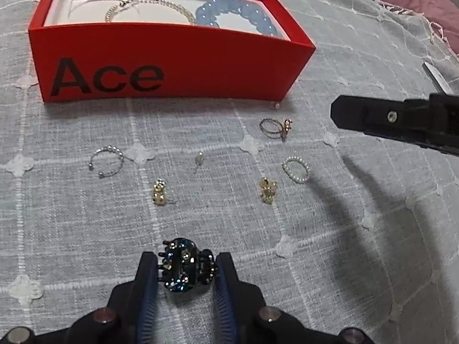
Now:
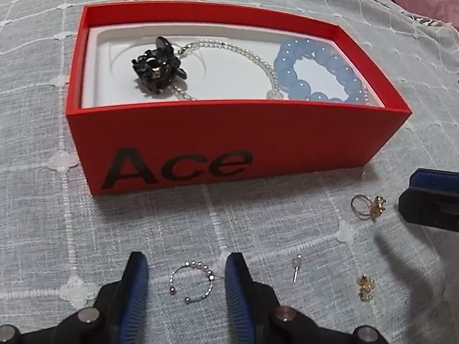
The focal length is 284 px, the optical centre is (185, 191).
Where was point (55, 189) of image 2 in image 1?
[18, 99]
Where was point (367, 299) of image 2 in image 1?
[269, 201]
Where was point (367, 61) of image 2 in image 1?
[285, 14]
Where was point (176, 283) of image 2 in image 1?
[95, 163]
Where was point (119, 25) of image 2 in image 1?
out of view
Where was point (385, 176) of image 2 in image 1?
[303, 111]
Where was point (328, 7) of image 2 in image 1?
out of view
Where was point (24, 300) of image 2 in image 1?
out of view
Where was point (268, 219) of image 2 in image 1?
[177, 125]
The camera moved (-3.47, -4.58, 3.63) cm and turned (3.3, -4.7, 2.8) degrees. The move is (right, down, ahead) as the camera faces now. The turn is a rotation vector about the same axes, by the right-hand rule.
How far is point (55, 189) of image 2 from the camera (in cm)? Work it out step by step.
Match in image 1: (18, 99)
Lens distortion: too large to triangulate
Depth ~ 13.6 cm
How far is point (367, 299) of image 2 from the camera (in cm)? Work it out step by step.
Match in image 1: (269, 201)
Lens distortion: too large to triangulate
Depth ~ 12.2 cm
